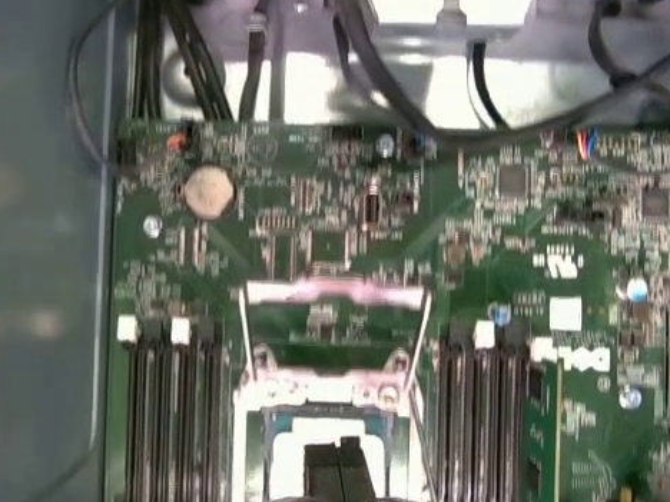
the cpu cover near x=335, y=298 depth - 23.1 centimetres.
deeper object, the spot at pixel x=248, y=125 vs the spot at pixel x=5, y=229 - The spot at pixel x=248, y=125.
depth to the spot at pixel x=603, y=385 - 23.5 centimetres.
the spot at pixel x=480, y=301 range from camera - 23.3 centimetres.
camera range to the spot at pixel x=63, y=26 - 18.3 centimetres.
straight-line distance the cpu cover near x=335, y=298 to the spot at pixel x=274, y=385 - 4.2 centimetres.
less depth (the spot at pixel x=274, y=385 vs the spot at pixel x=435, y=16) - The spot at pixel x=435, y=16.
